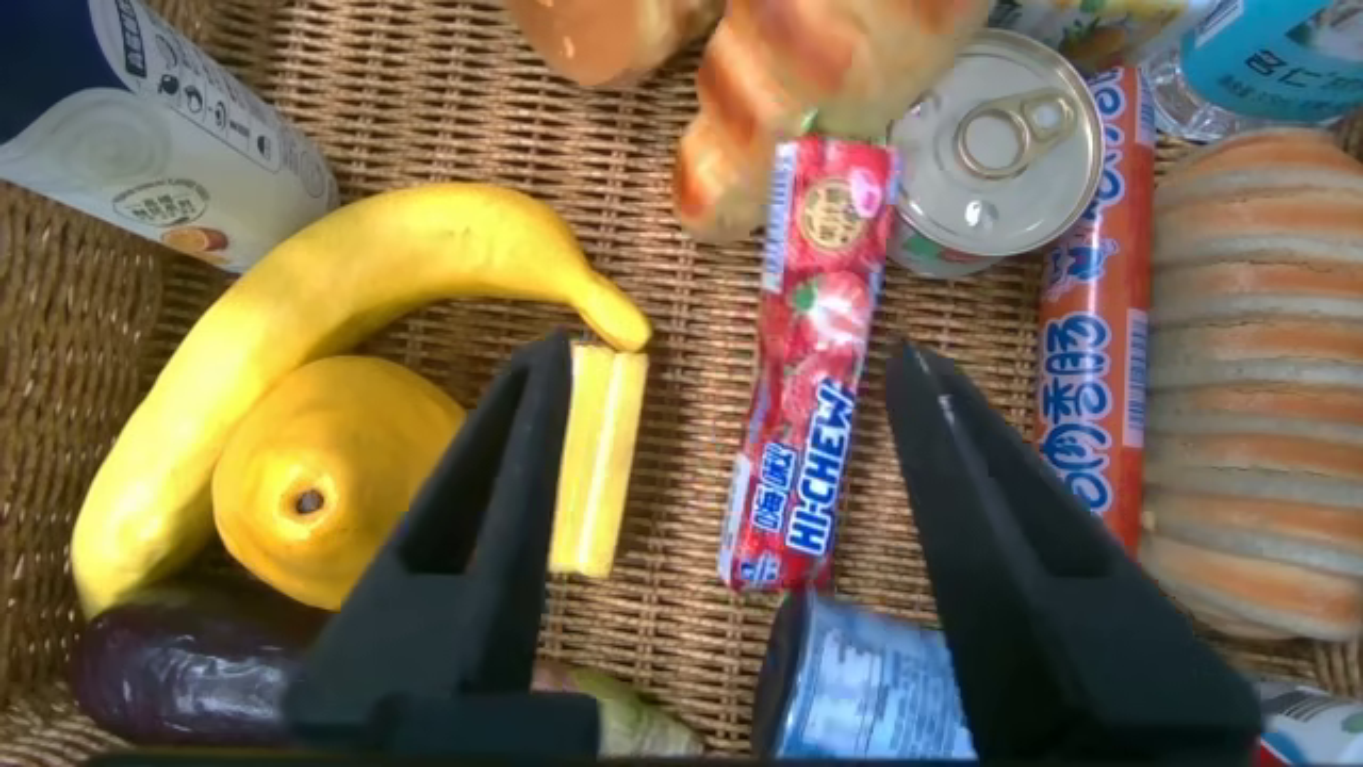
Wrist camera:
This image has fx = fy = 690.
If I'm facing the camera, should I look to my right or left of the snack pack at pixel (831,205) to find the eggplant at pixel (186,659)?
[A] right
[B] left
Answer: A
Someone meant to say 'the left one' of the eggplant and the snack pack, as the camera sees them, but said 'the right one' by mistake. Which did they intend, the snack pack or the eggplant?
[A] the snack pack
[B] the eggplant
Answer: B
